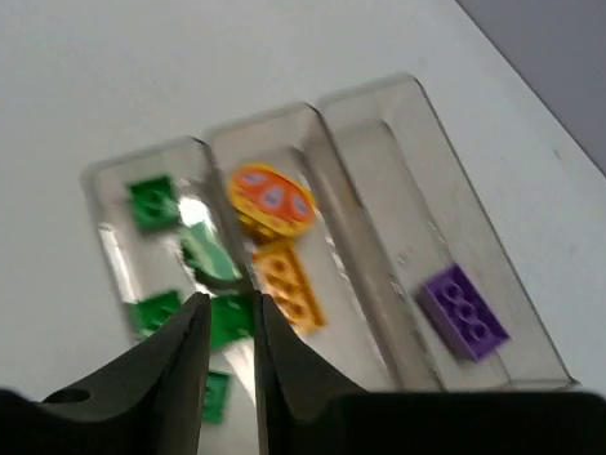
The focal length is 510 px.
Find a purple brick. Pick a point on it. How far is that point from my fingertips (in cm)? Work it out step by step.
Where the fingertips would meet: pixel (231, 306), depth ≈ 14.9 cm
Purple brick: pixel (454, 306), depth ≈ 35.2 cm
Ahead = object depth - fingertip depth = 35.2 - 14.9 = 20.3 cm
Right of the fingertips ≈ 14.7 cm
Down from the fingertips ≈ 2.3 cm
Straight-line distance = √(ahead² + right² + down²) = √(20.3² + 14.7² + 2.3²) = 25.2 cm
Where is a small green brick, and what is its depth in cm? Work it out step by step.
Pixel: (154, 200)
Opposite edges: (148, 179), (159, 228)
Span in pixels = √((159 - 148)² + (228 - 179)²) = 50 px
Physical span ≈ 3.5 cm
Depth = focal length × physical span / span in pixels = 510 × 3.5 / 50 = 35.7 cm
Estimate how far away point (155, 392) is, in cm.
7.8
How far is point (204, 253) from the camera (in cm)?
33.0
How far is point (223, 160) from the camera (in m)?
0.37
